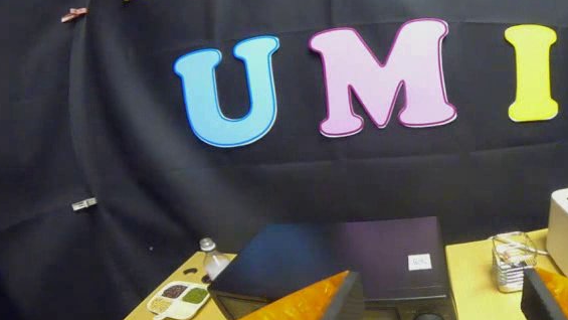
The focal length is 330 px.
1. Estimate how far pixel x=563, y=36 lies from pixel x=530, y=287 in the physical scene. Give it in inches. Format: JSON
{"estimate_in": 37.8}
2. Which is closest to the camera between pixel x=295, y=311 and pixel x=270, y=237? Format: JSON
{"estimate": "pixel x=295, y=311"}
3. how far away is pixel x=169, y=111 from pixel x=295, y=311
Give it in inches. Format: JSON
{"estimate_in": 37.3}
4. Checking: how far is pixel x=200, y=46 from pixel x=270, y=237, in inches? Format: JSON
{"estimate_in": 25.9}
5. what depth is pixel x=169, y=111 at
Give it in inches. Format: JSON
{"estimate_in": 37.9}
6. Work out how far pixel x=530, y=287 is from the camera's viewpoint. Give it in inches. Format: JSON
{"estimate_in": 3.9}
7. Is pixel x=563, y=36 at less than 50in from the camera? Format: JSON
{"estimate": true}
